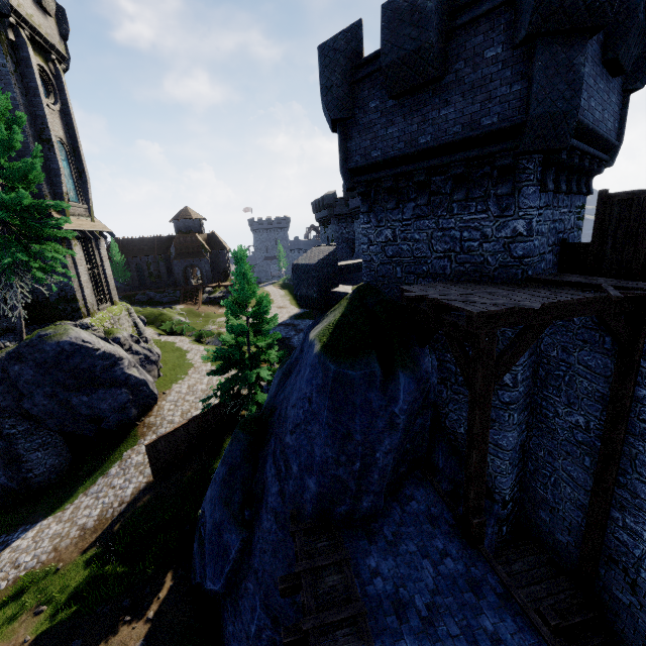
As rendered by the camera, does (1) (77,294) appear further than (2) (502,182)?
Yes

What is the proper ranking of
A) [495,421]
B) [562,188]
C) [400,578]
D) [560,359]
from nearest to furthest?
[400,578] < [562,188] < [560,359] < [495,421]

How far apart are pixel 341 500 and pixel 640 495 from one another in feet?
20.3

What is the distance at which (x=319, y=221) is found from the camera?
52.8 m

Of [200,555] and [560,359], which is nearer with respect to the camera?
[560,359]

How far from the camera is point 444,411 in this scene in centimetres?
972

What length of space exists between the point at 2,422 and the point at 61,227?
11.2 meters

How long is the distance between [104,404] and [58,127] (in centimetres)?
1804

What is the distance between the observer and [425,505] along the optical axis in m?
7.87

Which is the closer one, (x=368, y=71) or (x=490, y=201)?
(x=490, y=201)

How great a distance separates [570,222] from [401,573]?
9813mm

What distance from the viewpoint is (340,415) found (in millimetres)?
7613

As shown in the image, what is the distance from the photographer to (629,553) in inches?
276

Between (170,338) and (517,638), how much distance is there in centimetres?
3424

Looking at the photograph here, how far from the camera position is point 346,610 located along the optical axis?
574 cm

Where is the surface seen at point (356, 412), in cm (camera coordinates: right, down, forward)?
(78, 206, 743)

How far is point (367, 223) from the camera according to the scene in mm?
10234

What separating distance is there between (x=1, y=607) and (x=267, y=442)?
12048 millimetres

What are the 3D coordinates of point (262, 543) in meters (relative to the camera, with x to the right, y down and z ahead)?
(-1.70, 6.26, 9.16)

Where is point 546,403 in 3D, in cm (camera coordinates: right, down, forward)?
(599, 215, 866)

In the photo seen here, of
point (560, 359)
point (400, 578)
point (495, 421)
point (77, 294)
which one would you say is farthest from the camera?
point (77, 294)

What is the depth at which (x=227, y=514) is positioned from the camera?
10898 mm

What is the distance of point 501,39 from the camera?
20.5ft
